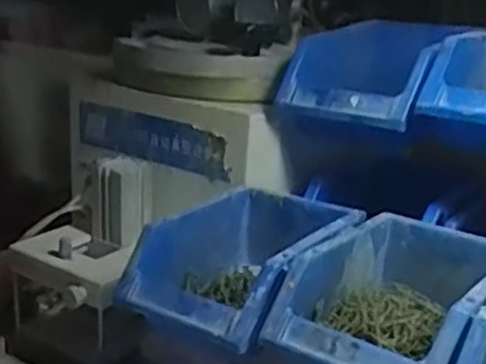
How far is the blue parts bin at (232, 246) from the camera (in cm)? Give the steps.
Edge pixels: (114, 300), (364, 212)
Actual size ≈ 21.1 cm
Size in pixels = √((364 - 114)² + (300 - 212)²) = 265 px
Focal length ≈ 720 px
Distance = focal length · actual size / size in pixels = 720 · 21.1 / 265 = 57.3 cm
